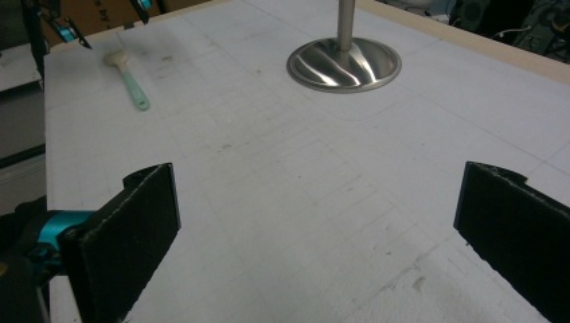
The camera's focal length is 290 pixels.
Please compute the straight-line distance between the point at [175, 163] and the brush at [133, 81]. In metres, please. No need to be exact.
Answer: approx. 0.19 m
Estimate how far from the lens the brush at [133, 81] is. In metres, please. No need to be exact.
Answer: approx. 0.40 m
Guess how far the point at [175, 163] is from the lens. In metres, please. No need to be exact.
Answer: approx. 0.28 m
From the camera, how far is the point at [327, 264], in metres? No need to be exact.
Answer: approx. 0.20 m
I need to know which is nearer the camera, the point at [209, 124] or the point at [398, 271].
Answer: the point at [398, 271]
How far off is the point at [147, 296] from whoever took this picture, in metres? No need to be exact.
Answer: approx. 0.19 m
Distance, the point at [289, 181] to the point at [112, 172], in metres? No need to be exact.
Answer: approx. 0.17 m
